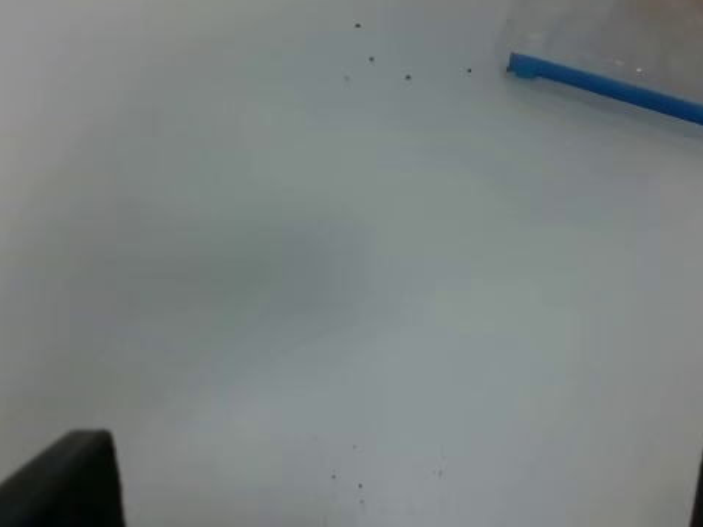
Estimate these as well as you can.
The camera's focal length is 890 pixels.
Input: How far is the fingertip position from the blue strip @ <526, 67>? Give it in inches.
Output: It's 15 inches.
